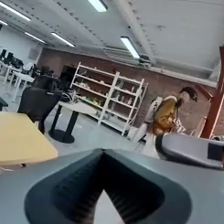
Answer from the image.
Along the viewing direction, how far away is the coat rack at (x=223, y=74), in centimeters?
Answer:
~38.6 cm.
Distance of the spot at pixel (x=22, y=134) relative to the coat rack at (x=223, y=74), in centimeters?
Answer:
~119.0 cm.
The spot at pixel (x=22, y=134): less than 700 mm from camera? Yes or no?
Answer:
No.
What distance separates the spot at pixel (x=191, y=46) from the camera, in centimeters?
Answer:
~289.0 cm.
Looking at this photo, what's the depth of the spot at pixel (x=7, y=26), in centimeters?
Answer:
~387.3 cm.
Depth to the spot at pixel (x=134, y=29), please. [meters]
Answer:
~2.767 m.
